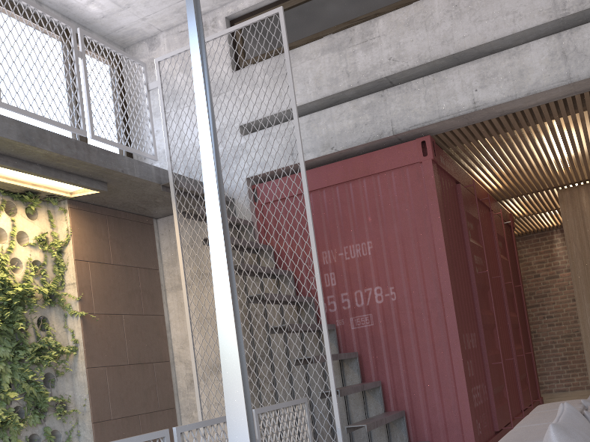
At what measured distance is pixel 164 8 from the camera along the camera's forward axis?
284 inches

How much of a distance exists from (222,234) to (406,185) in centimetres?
410

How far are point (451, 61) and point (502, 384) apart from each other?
11.4 ft

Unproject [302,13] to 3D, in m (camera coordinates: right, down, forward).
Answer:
(0.07, -2.06, 6.97)

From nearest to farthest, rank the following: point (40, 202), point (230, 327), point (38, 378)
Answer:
point (230, 327) < point (38, 378) < point (40, 202)

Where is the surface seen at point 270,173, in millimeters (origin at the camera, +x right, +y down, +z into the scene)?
(-249, -470, 6862)

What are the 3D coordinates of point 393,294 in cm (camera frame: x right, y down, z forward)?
(92, 69, 613)

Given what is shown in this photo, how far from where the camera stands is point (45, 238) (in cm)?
595

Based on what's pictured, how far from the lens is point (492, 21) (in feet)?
19.6

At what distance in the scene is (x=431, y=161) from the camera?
612 centimetres

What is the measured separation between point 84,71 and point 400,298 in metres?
3.35

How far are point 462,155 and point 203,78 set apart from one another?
5.16 metres

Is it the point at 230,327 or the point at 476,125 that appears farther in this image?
the point at 476,125

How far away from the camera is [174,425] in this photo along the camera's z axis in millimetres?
6713

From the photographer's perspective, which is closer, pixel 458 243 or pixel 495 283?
pixel 458 243

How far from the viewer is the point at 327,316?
6392 millimetres

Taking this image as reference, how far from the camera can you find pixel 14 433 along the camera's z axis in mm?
5111

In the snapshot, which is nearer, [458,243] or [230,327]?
[230,327]

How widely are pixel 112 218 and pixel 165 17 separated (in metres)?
2.28

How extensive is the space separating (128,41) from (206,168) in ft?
19.1

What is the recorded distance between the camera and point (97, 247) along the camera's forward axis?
20.9 ft

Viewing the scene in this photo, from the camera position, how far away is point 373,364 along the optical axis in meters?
6.11

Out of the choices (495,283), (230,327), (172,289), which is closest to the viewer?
(230,327)
